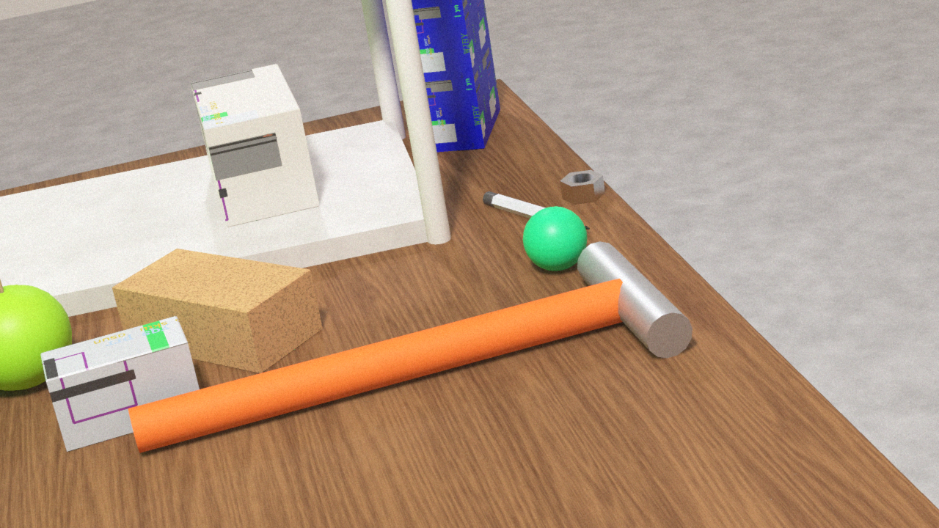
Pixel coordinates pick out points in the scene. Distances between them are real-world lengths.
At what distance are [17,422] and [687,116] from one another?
278.9cm

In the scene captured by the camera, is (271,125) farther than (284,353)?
Yes

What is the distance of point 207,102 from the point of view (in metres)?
1.101

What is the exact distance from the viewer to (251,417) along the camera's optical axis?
84.4cm

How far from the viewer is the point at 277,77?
1.131 metres

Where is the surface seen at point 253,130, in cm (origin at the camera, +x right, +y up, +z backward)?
(-14.5, 9.0, -105.6)

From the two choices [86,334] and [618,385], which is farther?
[86,334]

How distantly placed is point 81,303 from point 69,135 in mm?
3210

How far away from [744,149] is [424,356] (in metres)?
2.548

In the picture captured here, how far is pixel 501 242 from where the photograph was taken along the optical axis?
40.45 inches

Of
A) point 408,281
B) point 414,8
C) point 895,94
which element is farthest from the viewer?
point 895,94

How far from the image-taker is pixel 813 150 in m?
3.253

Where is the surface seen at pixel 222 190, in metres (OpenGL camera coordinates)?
(-0.168, 0.050, -1.067)

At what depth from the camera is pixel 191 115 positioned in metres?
4.107

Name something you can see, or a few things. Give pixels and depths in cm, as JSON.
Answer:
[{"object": "ball", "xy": [554, 238], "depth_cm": 95.1}, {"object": "nut", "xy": [582, 187], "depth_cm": 106.1}]

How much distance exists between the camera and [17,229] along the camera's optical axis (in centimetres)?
113.7

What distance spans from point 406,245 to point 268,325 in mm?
163

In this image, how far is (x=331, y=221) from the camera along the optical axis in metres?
1.061
